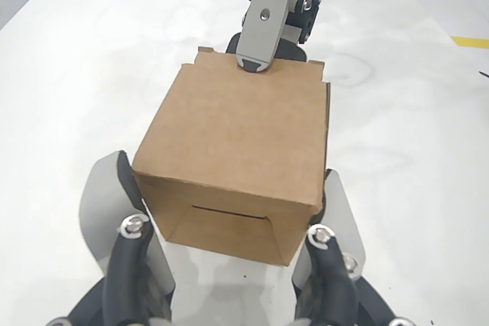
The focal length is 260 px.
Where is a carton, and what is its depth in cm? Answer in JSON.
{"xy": [236, 142], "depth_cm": 11.6}
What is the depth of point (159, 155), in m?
0.112
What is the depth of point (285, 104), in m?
0.130
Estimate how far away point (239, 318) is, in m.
0.146
